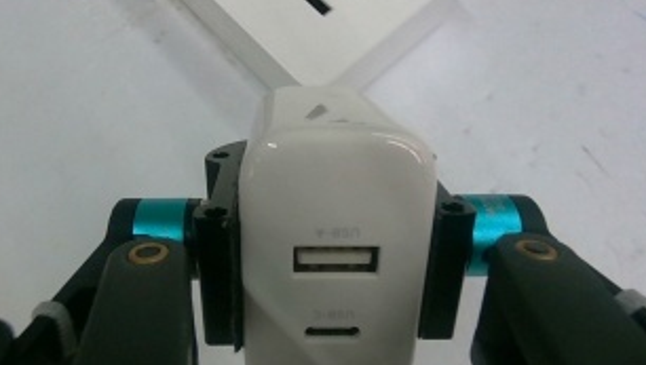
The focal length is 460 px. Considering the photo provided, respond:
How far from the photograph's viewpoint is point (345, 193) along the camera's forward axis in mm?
81

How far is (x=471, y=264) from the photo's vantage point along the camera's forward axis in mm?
93

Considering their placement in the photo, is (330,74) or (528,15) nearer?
(330,74)

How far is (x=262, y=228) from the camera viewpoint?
8.2cm

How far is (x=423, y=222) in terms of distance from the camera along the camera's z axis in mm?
84

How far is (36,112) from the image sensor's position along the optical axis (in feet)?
0.641

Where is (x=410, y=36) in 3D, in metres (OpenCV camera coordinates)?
(0.036, -0.060, 0.198)

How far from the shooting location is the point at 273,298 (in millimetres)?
86

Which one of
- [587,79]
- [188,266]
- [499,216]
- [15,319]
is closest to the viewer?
[188,266]

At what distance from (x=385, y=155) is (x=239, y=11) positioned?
0.126 meters

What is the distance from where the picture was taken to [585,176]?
198 mm

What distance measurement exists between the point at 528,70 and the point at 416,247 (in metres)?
0.158

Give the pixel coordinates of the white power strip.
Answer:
(328, 3)

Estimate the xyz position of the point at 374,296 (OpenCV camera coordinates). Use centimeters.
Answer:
(1.0, 2.2, 8.7)

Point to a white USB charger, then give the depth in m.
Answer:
(338, 269), 0.086 m

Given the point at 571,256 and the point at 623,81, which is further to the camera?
the point at 623,81

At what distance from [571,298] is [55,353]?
3.00 inches

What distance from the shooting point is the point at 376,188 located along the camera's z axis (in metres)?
0.081

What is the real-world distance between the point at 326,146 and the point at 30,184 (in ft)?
0.544
